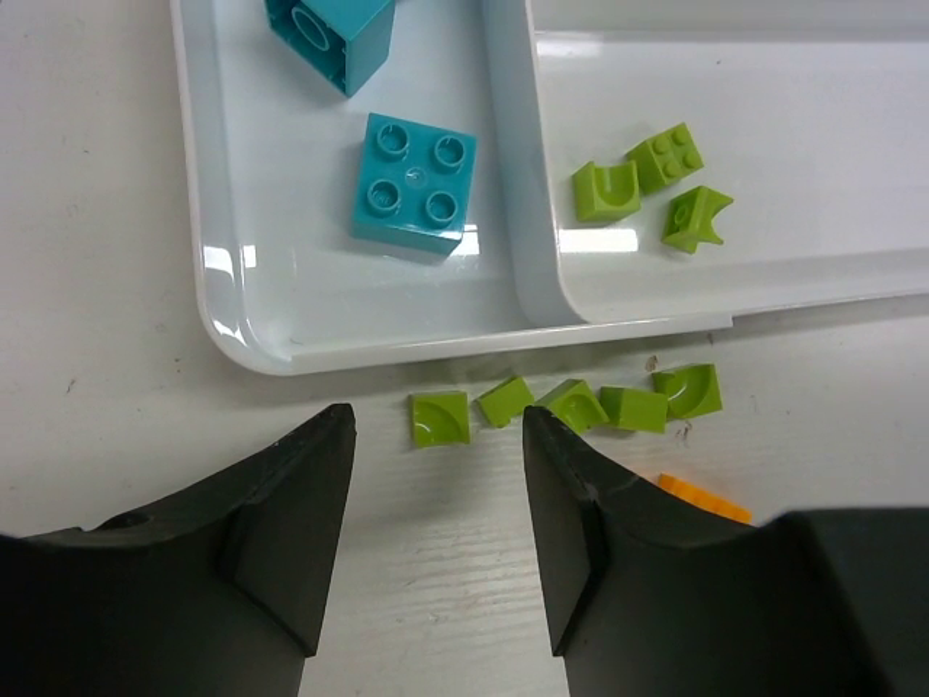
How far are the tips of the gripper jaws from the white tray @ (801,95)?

7.0 inches

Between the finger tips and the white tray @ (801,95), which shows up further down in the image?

the finger tips

